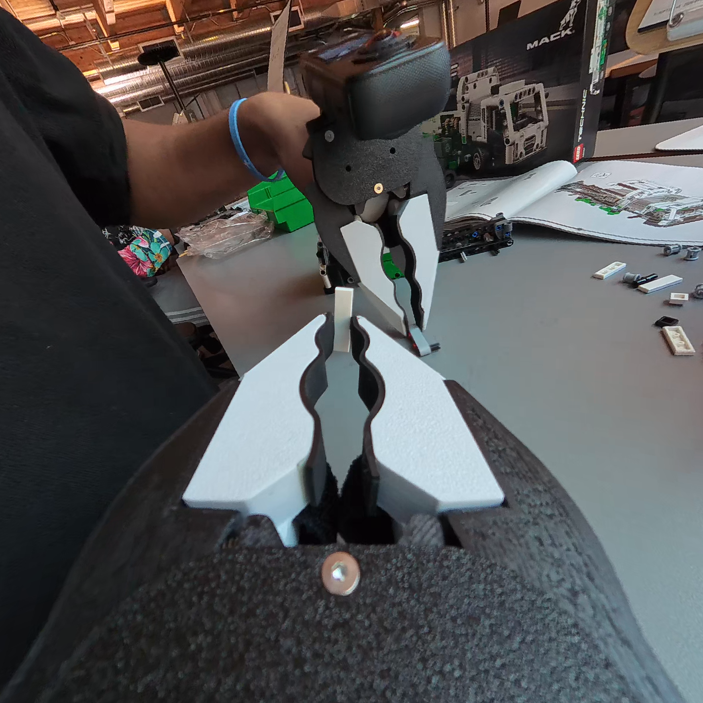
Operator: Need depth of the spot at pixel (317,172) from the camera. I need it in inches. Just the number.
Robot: 7.9
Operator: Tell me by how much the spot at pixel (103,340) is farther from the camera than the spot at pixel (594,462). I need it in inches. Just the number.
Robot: 1.3
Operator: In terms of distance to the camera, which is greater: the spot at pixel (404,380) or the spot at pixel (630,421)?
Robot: spot at pixel (630,421)
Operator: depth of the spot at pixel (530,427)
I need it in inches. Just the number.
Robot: 6.9
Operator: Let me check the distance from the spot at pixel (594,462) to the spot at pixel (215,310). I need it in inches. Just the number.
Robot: 17.2
